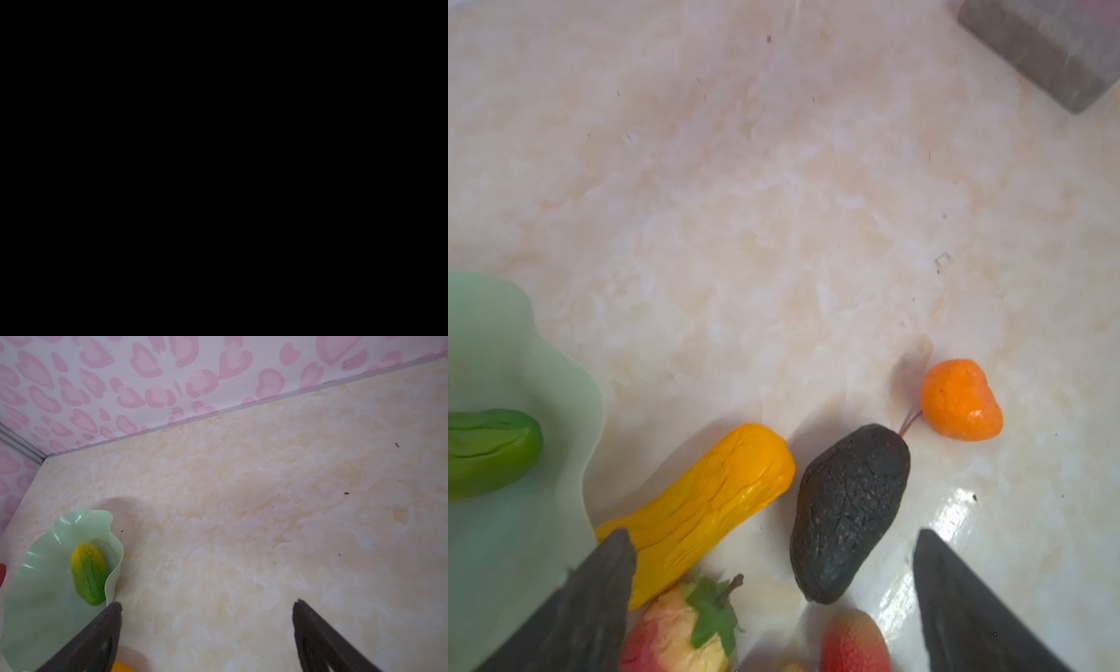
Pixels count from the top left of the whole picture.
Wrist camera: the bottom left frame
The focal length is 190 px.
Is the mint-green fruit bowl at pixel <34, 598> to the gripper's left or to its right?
The mint-green fruit bowl at pixel <34, 598>? left.
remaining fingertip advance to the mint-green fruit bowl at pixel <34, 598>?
15.8 centimetres or so.
